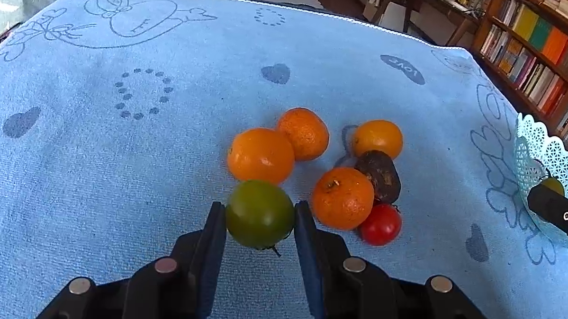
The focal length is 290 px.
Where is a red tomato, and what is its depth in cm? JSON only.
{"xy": [380, 224], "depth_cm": 16.0}
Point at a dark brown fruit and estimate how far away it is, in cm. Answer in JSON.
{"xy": [379, 176], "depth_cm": 18.4}
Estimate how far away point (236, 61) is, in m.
0.28
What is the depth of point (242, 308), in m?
0.13
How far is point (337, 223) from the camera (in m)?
0.16
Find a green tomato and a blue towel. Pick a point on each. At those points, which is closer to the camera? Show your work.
Green tomato: at (259, 214), depth ≈ 11.0 cm
Blue towel: at (97, 155), depth ≈ 17.1 cm
Comparison: 11.0 < 17.1
Answer: green tomato
